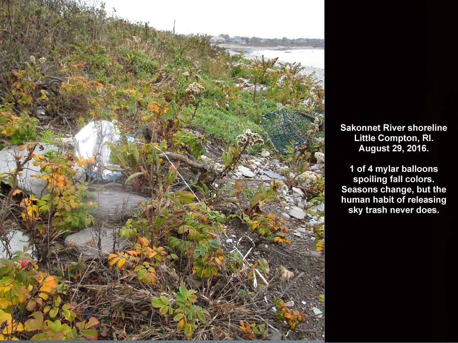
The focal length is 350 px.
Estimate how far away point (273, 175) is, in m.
3.89
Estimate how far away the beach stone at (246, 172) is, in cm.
378.7
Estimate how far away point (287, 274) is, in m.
2.35
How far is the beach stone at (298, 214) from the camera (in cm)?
323.4
